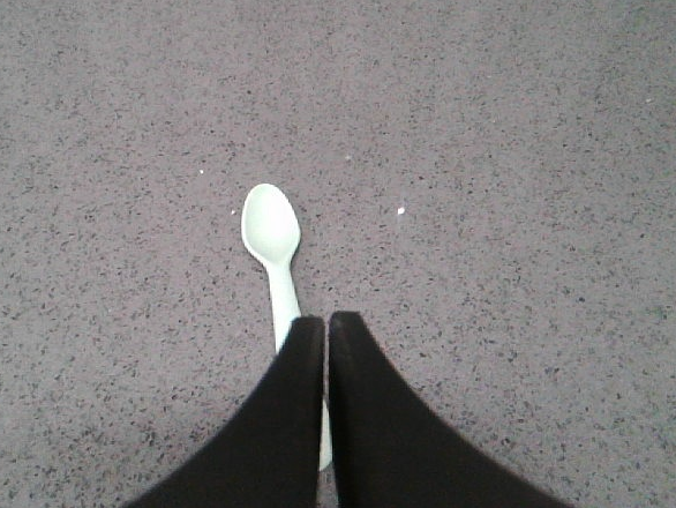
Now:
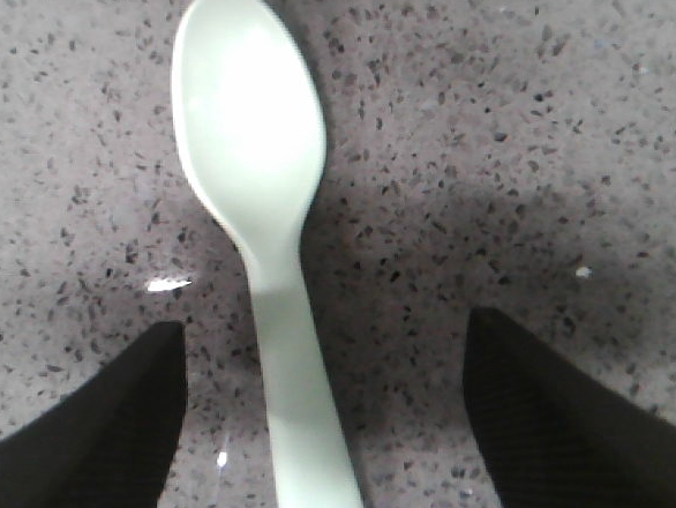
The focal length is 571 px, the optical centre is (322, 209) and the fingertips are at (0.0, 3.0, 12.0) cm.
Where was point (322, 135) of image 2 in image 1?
[299, 233]
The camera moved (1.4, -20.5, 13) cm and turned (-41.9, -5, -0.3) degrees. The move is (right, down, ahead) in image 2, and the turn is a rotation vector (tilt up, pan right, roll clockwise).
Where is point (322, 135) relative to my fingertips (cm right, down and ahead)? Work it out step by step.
In image 1: (299, 233)
Lens distortion: small
Corrected for the turn = (299, 233) rotated by (41.9, 5, 0.3) degrees = (353, -262)
Disparity in y = -262 - 135 = -397 px
Pixels from centre = -262 - 209 = -471 px
Depth = (focal length * move down - pixels from centre * move ahead) / disparity = (571 * (-20.5) - (-471) * 13) / (-397) = (-11705.5 - (-6123)) / (-397) = -5582.5 / (-397) = 14.1 cm
Right of the camera = (x - centre x) * depth / focal length = (322 - 322) * 14.1 / 571 = 0.0 cm
Down from the camera = (y - centre y) * depth / focal length = (135 - 209) * 14.1 / 571 = -1.8 cm
Offset = (right, down, depth) - fingertips = (0.0, -1.8, 14.1) - (0.0, 3.0, 12.0) = (0.0, -4.8, 2.1) cm
Between the fingers? no
